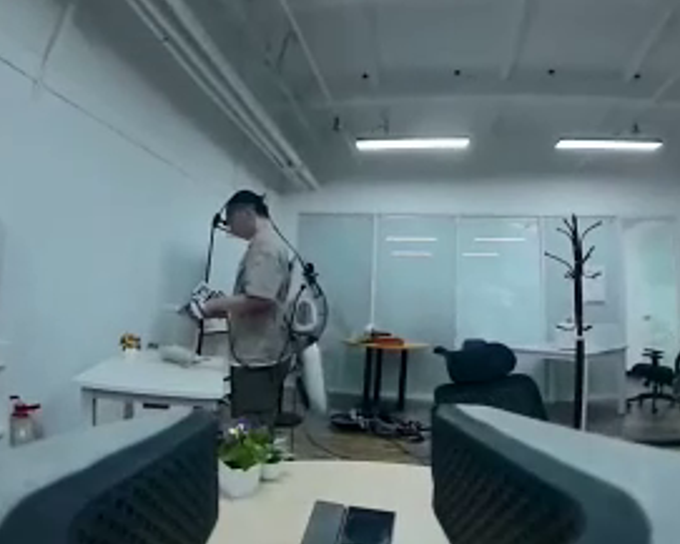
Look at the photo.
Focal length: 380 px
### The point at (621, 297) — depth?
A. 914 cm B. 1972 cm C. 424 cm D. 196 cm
C

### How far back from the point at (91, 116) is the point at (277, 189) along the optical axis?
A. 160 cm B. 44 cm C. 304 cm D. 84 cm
C

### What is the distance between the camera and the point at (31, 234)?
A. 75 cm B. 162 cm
B

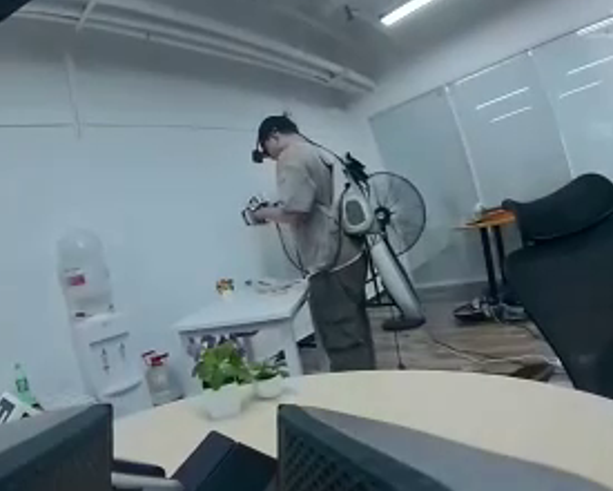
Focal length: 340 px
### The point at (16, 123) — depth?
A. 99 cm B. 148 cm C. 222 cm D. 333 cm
B

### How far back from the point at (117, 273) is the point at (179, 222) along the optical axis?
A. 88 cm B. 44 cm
B

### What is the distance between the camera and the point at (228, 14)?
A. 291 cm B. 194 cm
A

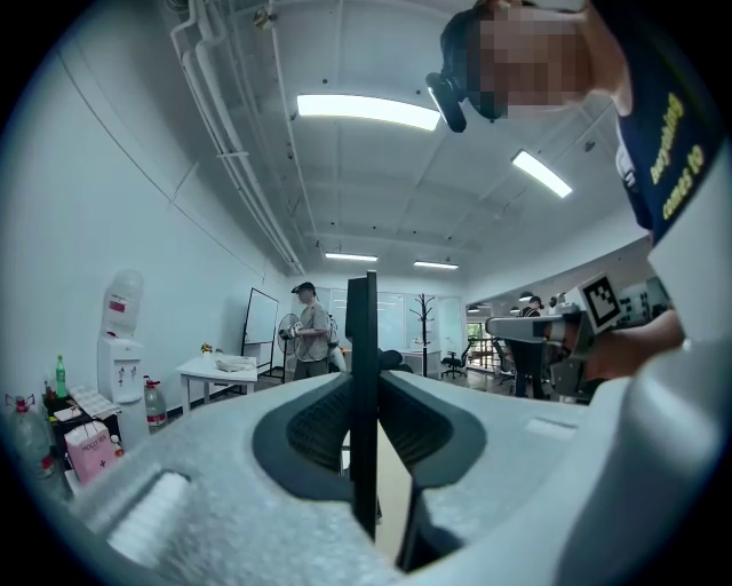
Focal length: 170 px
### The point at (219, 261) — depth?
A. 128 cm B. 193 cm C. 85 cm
B

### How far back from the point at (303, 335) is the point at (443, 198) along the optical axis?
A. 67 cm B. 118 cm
B

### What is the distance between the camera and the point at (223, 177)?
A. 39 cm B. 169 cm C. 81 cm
B

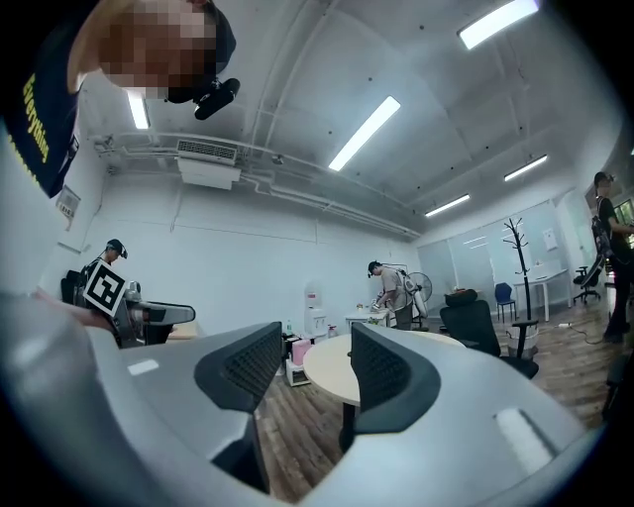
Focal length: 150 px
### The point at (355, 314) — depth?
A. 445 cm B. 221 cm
B

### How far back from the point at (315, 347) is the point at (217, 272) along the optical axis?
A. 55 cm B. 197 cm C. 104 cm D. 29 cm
C

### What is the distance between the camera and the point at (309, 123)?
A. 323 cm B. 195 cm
B

